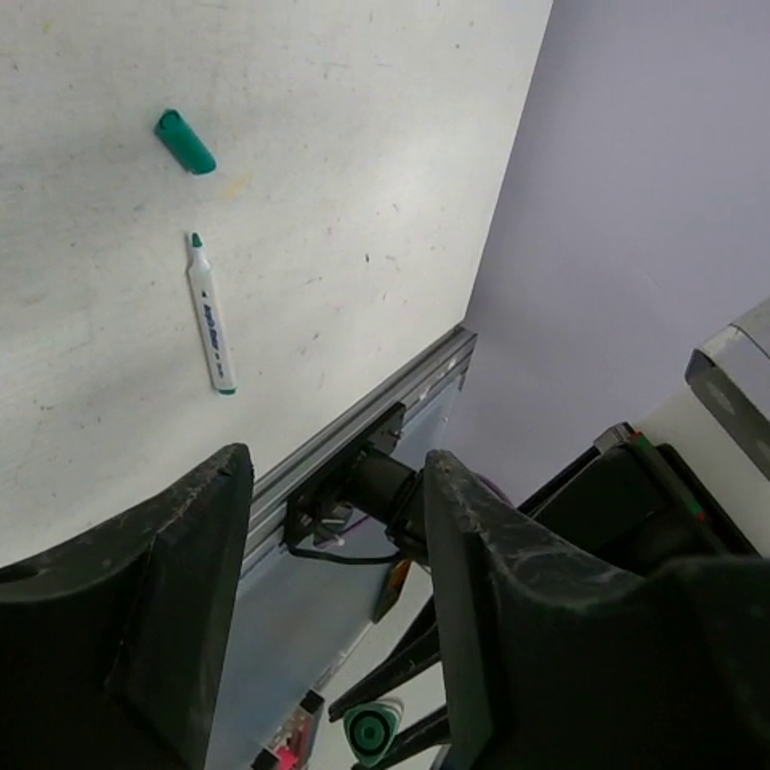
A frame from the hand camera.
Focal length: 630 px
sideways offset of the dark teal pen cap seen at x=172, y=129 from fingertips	Left: 7.4cm.
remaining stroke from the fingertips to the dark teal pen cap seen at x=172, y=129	16.8cm.
